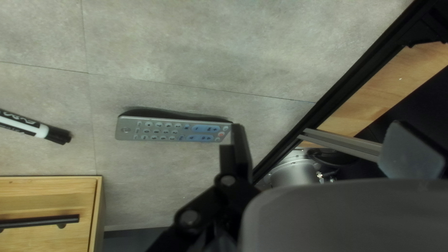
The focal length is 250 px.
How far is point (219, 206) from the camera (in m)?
0.10
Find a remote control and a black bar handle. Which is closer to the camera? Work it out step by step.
Remote control: at (145, 124), depth ≈ 30.3 cm
Black bar handle: at (61, 220), depth ≈ 35.9 cm
Compare the depths: 30.3 < 35.9
Closer to the camera: remote control
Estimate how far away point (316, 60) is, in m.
0.30
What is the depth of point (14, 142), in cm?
33.3
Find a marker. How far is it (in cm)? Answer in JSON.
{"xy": [14, 122], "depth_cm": 28.3}
